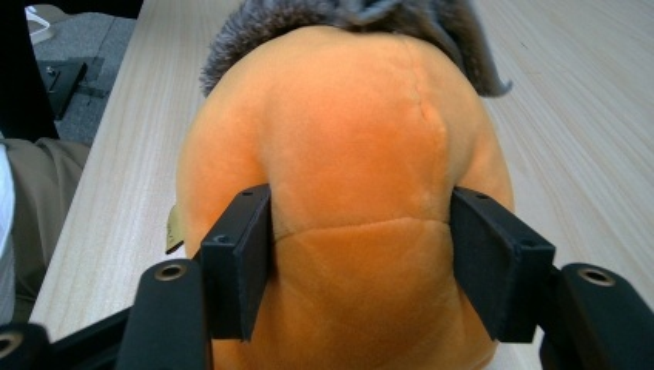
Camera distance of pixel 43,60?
1215 mm
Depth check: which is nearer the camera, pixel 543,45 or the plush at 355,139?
the plush at 355,139
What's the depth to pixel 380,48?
91 mm
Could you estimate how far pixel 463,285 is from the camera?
80 mm
